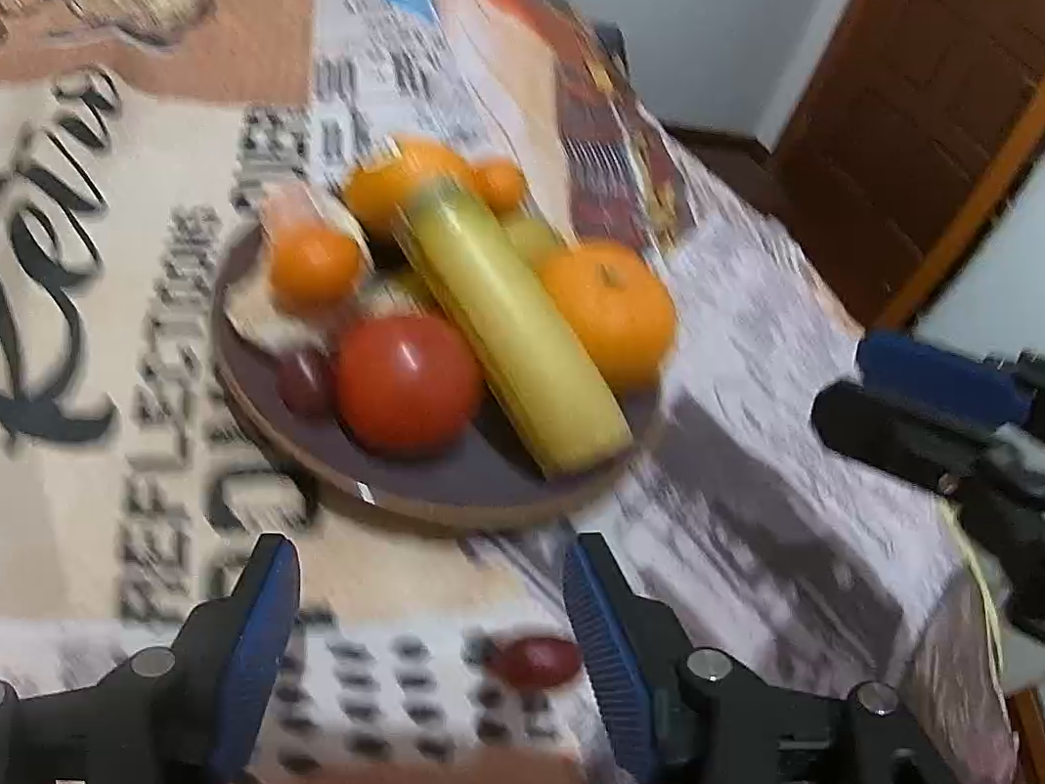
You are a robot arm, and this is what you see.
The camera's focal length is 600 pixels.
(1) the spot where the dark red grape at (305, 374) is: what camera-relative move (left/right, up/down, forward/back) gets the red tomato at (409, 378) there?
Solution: Left: 3.6 centimeters, then up: 0.2 centimeters, then forward: 1.4 centimeters.
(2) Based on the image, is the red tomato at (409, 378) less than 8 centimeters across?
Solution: Yes.
